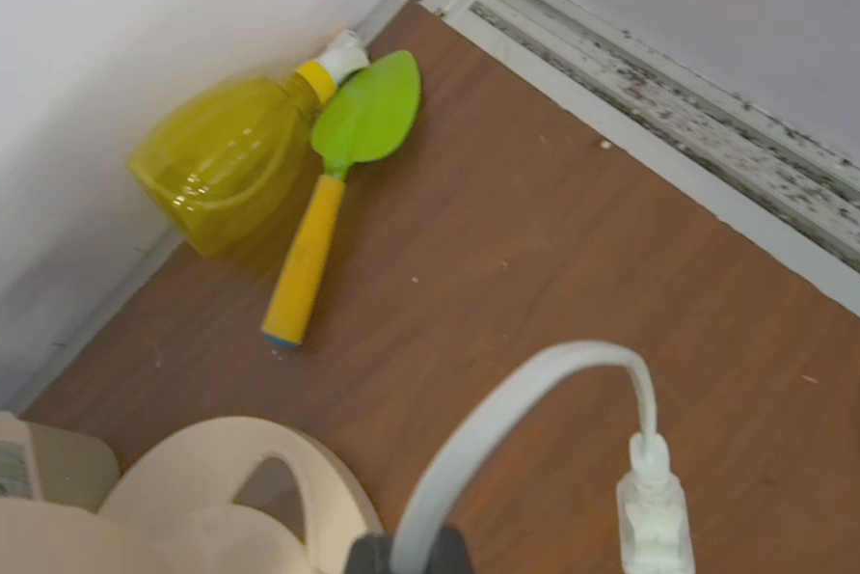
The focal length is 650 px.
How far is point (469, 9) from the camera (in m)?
0.487
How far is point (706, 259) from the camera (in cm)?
32.7
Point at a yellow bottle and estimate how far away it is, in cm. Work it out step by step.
Location: (218, 159)
Endpoints: (166, 211), (360, 41)
Size in pixels = √((360 − 166)² + (211 − 41)²) = 258 px
True size ≈ 17.5 cm
Depth = focal length × true size ÷ size in pixels = 650 × 17.5 ÷ 258 = 44.1 cm
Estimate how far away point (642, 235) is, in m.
0.346
